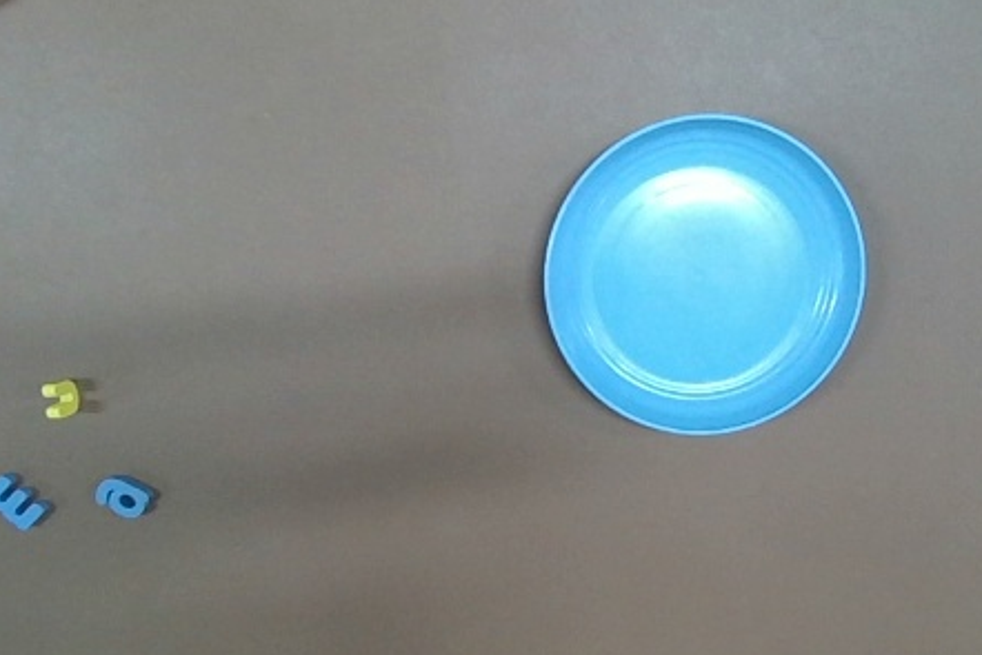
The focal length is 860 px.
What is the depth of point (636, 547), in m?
0.60
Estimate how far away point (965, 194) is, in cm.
53.8
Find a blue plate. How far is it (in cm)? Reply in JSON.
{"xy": [707, 274], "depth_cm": 54.6}
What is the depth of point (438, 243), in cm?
54.3
